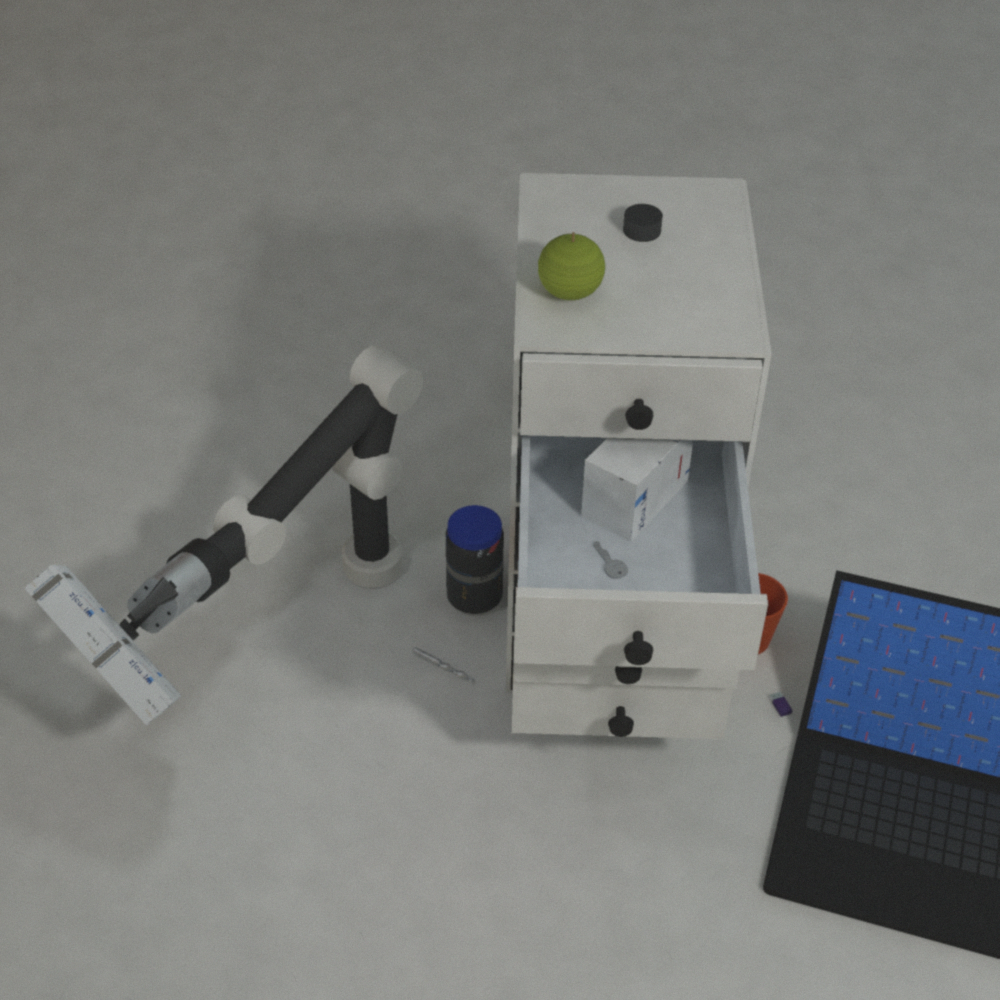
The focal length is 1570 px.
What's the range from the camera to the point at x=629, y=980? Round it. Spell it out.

one hundred sixty-three centimetres

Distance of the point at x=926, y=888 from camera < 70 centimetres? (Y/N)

N

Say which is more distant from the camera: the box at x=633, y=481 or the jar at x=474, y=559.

the jar

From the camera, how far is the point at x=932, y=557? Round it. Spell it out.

two hundred six centimetres

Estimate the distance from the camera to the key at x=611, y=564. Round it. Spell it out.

one hundred fifty-nine centimetres

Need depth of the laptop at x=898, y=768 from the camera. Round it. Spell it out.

one hundred eighty-one centimetres

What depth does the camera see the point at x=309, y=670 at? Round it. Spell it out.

one hundred ninety-one centimetres

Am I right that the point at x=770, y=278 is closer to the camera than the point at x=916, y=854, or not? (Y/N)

N

